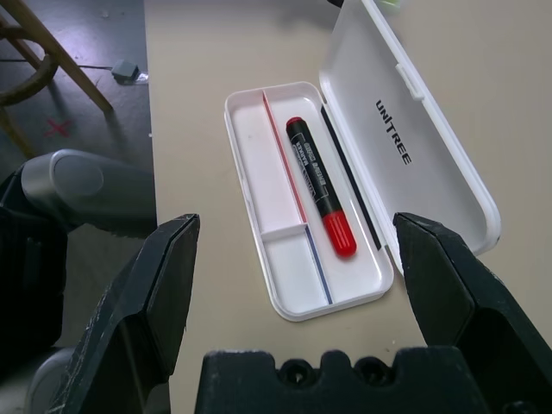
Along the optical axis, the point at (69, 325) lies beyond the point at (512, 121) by 59 cm.
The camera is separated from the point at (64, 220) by 39 cm.
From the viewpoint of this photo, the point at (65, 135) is 112 cm away.
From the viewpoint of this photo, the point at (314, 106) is 31 cm away.
